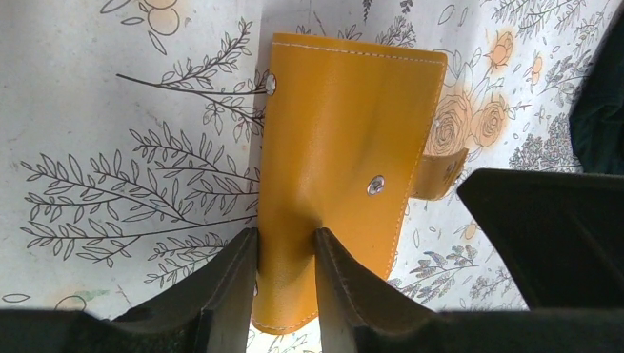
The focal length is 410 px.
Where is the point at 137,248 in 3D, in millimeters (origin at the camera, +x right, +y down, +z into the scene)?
(-54, 23, 124)

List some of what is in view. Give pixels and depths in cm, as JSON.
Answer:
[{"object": "card holder", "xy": [352, 132], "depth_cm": 14.0}]

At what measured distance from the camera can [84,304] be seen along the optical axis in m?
0.12

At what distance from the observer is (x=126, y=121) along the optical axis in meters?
0.11

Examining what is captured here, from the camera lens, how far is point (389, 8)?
162mm

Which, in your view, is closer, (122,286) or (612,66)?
(122,286)

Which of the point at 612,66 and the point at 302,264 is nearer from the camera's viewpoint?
the point at 302,264

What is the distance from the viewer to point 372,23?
0.520 feet

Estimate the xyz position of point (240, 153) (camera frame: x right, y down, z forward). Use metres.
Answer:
(-0.024, -0.008, 0.138)

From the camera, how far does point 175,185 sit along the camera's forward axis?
0.13m

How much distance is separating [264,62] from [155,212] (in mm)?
59

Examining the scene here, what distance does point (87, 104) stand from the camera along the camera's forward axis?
104 mm

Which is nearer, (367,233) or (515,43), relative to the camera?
(367,233)

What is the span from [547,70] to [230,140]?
22.0 centimetres

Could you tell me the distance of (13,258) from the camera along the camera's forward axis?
0.10 m

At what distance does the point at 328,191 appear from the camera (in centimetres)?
14.3

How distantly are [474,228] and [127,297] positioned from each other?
0.21 metres

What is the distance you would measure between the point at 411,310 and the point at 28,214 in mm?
97
